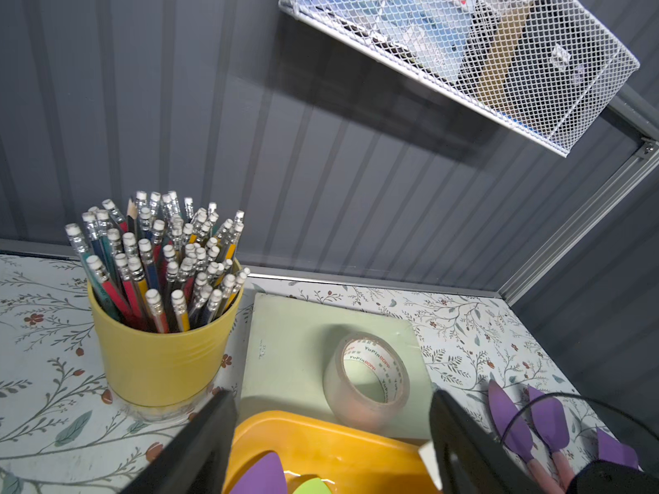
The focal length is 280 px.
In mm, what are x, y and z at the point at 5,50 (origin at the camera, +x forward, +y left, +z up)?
(277, 323, 184)

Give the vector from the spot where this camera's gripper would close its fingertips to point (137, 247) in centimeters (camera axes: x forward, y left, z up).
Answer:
(10.9, 14.2, 5.0)

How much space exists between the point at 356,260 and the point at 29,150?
50.8cm

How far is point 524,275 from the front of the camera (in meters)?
0.755

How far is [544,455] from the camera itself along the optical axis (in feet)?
1.443

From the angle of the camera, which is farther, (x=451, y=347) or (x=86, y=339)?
(x=451, y=347)

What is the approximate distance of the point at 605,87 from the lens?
1.052ft

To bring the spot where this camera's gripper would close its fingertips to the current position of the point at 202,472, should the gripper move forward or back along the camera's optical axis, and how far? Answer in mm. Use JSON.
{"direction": "back", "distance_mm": 19}

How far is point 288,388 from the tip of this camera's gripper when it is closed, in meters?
0.257

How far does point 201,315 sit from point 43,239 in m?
0.377

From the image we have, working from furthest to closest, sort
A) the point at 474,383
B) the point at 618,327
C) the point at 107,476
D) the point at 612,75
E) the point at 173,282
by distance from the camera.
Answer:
1. the point at 618,327
2. the point at 474,383
3. the point at 612,75
4. the point at 107,476
5. the point at 173,282

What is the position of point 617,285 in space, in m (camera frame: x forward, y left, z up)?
(0.599, -0.626, -0.079)

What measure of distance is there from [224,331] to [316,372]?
15.4 cm

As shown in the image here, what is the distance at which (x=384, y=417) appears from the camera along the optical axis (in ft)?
1.013

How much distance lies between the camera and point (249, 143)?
390mm

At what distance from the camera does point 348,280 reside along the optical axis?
23.28 inches

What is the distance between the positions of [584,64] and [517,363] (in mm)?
507

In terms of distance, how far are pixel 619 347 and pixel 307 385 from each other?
69.1cm

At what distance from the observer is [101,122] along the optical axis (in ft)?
1.096

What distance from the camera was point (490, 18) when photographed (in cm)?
30.3

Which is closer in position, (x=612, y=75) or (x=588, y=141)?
(x=612, y=75)

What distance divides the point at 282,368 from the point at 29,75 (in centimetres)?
40.6

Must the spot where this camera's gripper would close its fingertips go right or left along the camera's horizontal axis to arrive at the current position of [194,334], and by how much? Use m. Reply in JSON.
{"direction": "left", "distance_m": 0.101}

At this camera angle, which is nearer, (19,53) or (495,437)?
(19,53)

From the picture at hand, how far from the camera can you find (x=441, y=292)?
68.1 cm

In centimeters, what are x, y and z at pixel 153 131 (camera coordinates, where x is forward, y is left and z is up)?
(35.2, 22.3, 13.8)

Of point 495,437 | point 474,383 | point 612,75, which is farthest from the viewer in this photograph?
point 474,383
